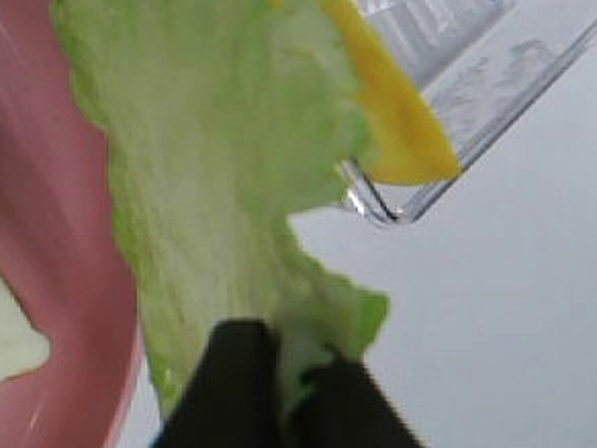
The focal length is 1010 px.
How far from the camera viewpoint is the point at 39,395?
0.250 meters

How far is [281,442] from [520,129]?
0.273 m

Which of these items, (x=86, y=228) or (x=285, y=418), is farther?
(x=86, y=228)

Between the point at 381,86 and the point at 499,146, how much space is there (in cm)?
13.6

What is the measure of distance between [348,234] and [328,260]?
0.011 m

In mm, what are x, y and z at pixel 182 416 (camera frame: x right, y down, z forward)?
(-11, 18, 95)

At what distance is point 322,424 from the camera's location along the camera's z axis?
0.308ft

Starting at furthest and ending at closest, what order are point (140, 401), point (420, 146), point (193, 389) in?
1. point (140, 401)
2. point (420, 146)
3. point (193, 389)

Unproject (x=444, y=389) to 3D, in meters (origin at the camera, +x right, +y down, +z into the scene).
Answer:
(0.048, 0.054, 0.341)

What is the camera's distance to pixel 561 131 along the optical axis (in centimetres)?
37.2

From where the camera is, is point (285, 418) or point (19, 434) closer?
point (285, 418)

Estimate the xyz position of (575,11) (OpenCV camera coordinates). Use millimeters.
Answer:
(90, -69, 326)

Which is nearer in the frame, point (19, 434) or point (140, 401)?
point (19, 434)

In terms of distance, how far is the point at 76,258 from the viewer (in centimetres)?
25.6

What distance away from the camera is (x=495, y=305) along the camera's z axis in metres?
0.353

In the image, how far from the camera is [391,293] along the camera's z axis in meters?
0.329

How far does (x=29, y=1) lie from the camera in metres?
0.237

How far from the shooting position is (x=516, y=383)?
1.173 feet

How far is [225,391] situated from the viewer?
0.099 meters

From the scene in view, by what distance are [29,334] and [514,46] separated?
0.591 ft

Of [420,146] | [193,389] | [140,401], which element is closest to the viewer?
[193,389]

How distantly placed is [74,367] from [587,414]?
0.671 ft
